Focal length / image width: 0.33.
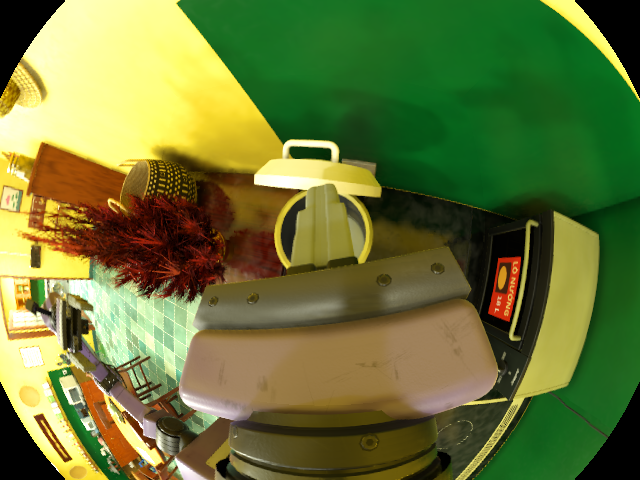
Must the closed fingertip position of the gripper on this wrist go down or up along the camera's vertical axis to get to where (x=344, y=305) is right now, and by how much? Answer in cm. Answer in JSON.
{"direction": "down", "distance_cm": 4.6}

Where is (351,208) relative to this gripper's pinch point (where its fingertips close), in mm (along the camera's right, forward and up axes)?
(61, 275, 37)

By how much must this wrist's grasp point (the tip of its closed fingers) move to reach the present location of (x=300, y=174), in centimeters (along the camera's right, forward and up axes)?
(-2.3, 5.5, 3.8)

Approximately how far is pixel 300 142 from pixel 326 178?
6.1cm

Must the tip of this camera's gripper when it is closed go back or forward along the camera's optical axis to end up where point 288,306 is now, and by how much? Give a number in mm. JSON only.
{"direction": "back", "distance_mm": 89}

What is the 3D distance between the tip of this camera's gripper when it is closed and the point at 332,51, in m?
0.20

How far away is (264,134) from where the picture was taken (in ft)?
1.41

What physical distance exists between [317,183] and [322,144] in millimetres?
52

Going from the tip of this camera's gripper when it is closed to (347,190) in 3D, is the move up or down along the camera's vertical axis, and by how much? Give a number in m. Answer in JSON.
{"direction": "up", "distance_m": 0.023}

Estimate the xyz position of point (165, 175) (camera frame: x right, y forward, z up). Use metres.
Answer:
(-0.500, 0.532, 0.209)

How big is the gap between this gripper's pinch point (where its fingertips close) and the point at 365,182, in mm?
93

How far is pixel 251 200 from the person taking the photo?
686 mm

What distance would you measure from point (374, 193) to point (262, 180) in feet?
0.43

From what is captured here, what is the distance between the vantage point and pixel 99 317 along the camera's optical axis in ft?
7.01

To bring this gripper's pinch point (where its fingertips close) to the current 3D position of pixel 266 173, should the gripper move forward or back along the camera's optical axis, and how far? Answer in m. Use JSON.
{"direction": "forward", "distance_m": 0.073}

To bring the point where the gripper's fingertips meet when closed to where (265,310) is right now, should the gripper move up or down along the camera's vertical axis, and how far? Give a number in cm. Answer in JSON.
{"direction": "down", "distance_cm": 5.0}

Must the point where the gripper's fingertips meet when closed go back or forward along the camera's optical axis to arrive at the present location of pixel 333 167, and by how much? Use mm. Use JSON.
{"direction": "forward", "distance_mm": 62}

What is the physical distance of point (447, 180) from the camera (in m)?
0.44

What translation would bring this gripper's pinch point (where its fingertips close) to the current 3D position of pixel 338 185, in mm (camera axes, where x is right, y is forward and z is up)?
(15, 56, 27)

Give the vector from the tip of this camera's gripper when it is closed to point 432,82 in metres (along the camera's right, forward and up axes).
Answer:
(0.138, 0.035, 0.171)
